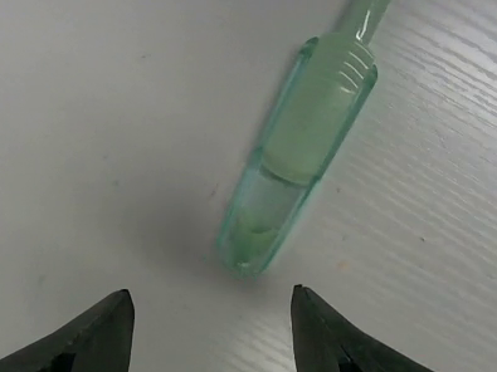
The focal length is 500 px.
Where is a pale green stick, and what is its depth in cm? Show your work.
Location: (310, 141)
Edges: (281, 87), (351, 126)
Span in pixels = √((351 - 281)² + (126 - 87)²) = 80 px
Real span ≈ 2.6 cm
Distance from the camera = focal length · real span / span in pixels = 500 · 2.6 / 80 = 16.2 cm
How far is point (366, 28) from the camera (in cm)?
15.5
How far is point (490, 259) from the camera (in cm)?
16.6
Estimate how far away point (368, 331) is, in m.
0.178
